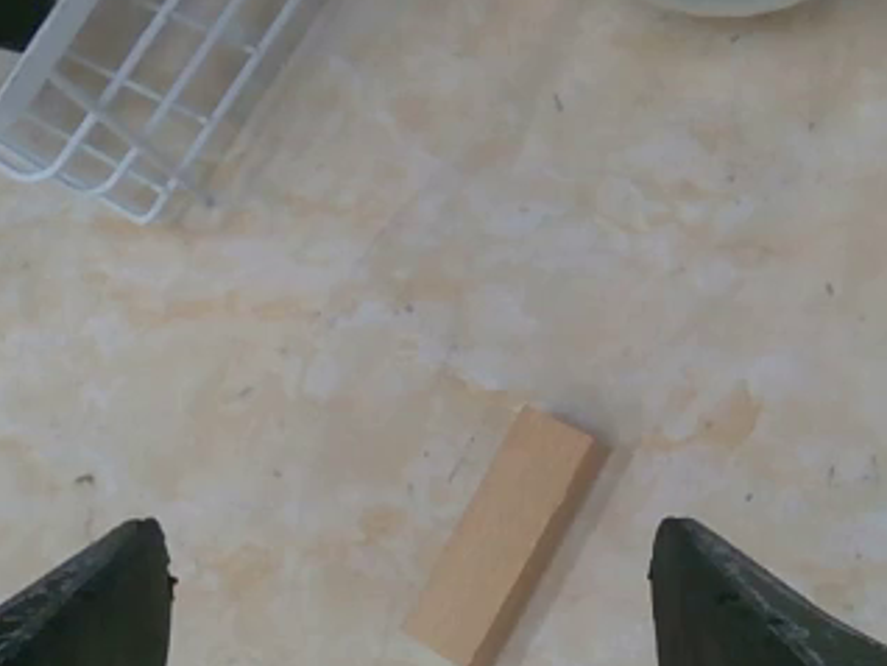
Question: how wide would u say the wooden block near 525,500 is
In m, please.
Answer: About 0.028 m.

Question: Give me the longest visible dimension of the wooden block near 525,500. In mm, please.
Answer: About 75 mm.

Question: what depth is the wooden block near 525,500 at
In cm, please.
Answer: About 34.5 cm.

